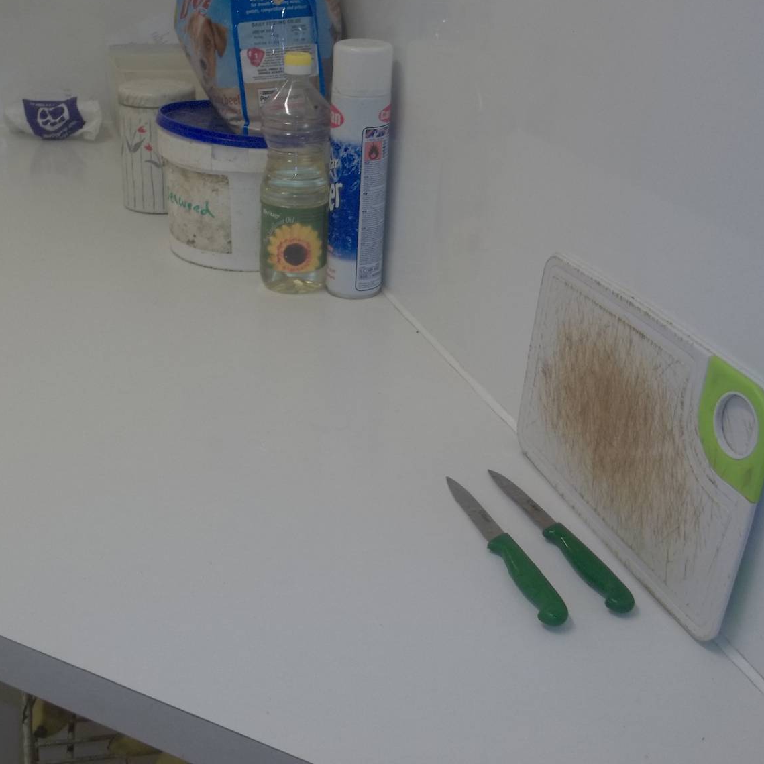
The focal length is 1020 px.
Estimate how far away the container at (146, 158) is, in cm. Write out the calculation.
Edge pixels: (155, 79), (155, 215)
Real span across the line of sight: about 19.6 cm
Span in the image = 215 - 79 = 136 px
Distance from the camera = focal length * real span / span in the image = 1020 * 19.6 / 136 = 147.0 cm
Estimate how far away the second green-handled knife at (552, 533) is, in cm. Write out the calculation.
Edge pixels: (499, 473), (628, 614)
Real span across the line of sight: about 13.9 cm
Span in the image = sqrt((628 - 499)^2 + (614 - 473)^2) = 191 px
Distance from the camera = focal length * real span / span in the image = 1020 * 13.9 / 191 = 74.2 cm
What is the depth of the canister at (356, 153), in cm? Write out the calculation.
Edge pixels: (364, 38), (354, 299)
Real span across the line of sight: about 29.3 cm
Span in the image = sqrt((364 - 354)^2 + (299 - 38)^2) = 261 px
Distance from the camera = focal length * real span / span in the image = 1020 * 29.3 / 261 = 114.5 cm
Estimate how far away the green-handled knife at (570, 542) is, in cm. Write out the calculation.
Edge pixels: (492, 470), (624, 615)
Real span across the line of sight: about 14.2 cm
Span in the image = sqrt((624 - 492)^2 + (615 - 470)^2) = 196 px
Distance from the camera = focal length * real span / span in the image = 1020 * 14.2 / 196 = 73.9 cm
